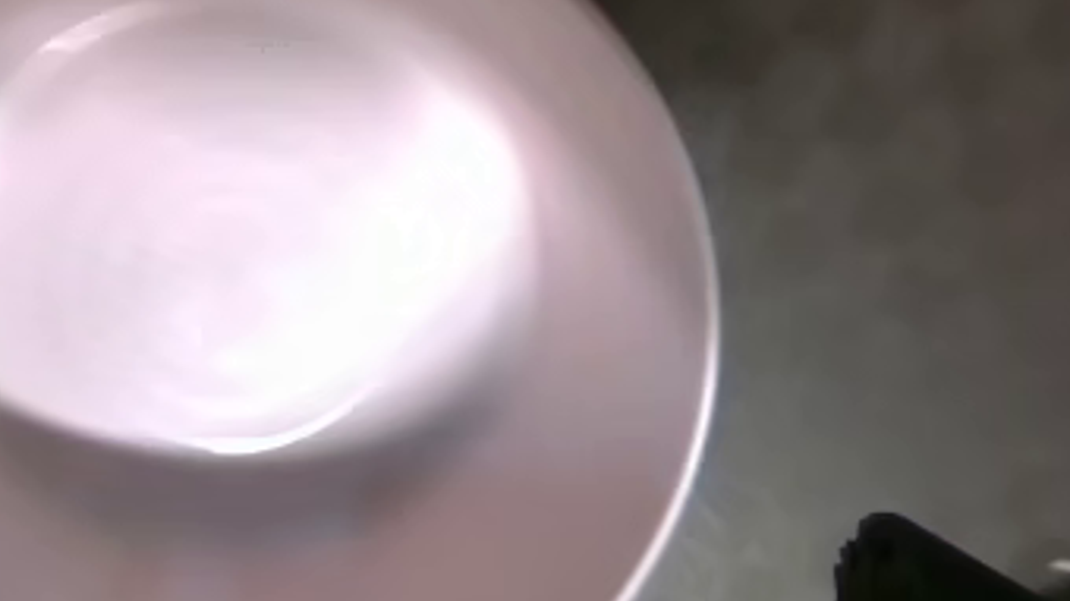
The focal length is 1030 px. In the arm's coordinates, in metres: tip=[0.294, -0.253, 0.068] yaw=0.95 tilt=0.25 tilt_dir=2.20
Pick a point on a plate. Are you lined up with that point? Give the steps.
Plate: pixel (190, 265)
Going straight down, the gripper lands at: (369, 320)
Gap right in the image ≈ -0.027 m
Gap up in the image ≈ 0.009 m
Image right, in the arm's axes = (cos(yaw), sin(yaw)) = (cos(0.95), sin(0.95)) = (0.582, 0.813)
Image up, in the arm's axes = (-sin(yaw), cos(yaw)) = (-0.813, 0.582)
Move = gap right · image right + gap up · image up = -0.027 · (0.582, 0.813) + 0.009 · (-0.813, 0.582) = (-0.023, -0.017) m
Goal = tip + move = (0.294, -0.253) + (-0.023, -0.017) = (0.271, -0.270) m
Length of the move = √((-0.023)² + (-0.017)²) = 0.029 m
Lined up (within 0.02 m)? 0.029 ≥ 0.02, so no
